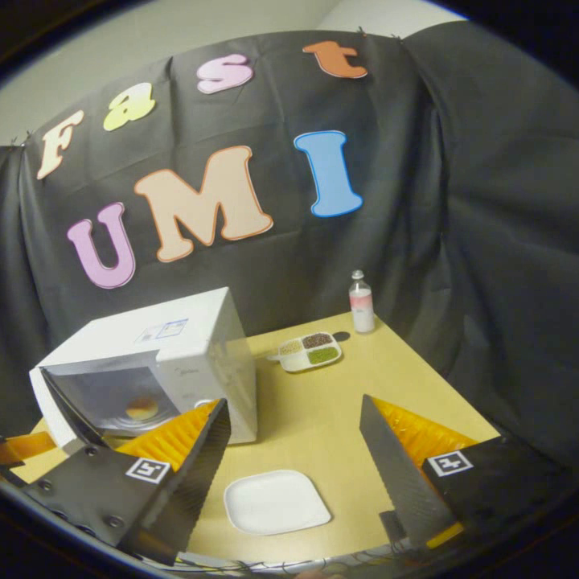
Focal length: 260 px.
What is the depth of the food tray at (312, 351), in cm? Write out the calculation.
Physical span ≈ 16.6 cm
Opposite edges: (277, 360), (338, 344)
Span in the image = √((338 − 277)² + (360 − 344)²) = 63 px
Depth = focal length × physical span / span in the image = 260 × 16.6 / 63 = 68.5 cm
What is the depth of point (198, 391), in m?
0.328
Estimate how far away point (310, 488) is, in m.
0.275
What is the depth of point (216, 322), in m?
0.402
